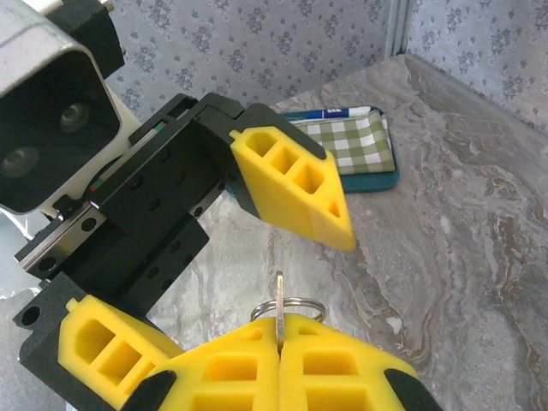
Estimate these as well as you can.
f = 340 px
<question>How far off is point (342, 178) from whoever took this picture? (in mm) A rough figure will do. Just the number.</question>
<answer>579</answer>
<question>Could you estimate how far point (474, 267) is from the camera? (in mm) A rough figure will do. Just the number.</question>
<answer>457</answer>
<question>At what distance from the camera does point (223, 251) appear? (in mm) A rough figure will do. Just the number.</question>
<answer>533</answer>
